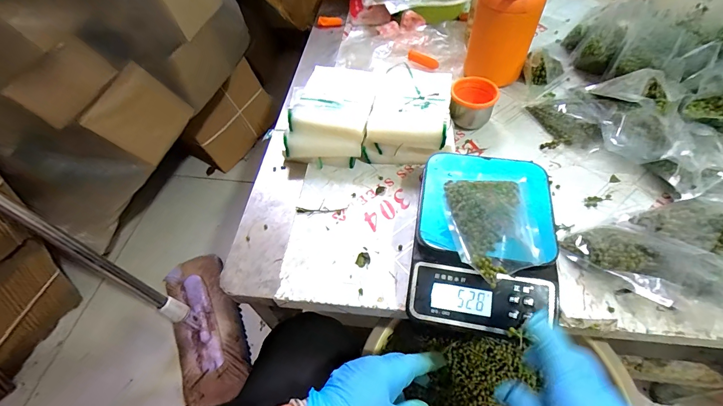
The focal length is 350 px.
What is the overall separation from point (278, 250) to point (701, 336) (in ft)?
1.53

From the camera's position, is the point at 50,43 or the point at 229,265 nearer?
the point at 229,265

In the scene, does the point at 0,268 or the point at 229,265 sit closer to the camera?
the point at 229,265

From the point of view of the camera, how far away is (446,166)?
44.1cm

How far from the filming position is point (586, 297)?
383 millimetres

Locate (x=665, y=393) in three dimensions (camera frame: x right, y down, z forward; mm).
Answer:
(590, 371, 674)

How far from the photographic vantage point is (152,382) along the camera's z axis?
75.3 centimetres

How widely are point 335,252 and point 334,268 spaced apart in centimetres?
2.2

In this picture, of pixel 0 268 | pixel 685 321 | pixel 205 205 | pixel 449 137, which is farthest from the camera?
pixel 205 205

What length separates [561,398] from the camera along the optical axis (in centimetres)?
23.3

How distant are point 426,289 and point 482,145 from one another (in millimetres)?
268

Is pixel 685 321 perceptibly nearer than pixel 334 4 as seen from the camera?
Yes

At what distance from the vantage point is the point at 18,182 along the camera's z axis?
69.5cm

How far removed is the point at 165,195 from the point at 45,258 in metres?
0.32

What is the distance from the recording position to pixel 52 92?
58.2cm

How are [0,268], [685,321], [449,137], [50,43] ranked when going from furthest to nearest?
1. [0,268]
2. [50,43]
3. [449,137]
4. [685,321]

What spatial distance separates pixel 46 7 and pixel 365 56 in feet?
1.67

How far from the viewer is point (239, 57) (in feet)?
3.36

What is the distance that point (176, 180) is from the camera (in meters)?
1.04

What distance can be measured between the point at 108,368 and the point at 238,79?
0.81 metres

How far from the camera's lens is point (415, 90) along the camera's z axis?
52.5 centimetres

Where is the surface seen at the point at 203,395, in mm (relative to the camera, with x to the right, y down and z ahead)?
(-320, 390, 701)

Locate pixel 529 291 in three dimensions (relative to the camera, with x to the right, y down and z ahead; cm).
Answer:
(17.5, 9.2, 36.1)
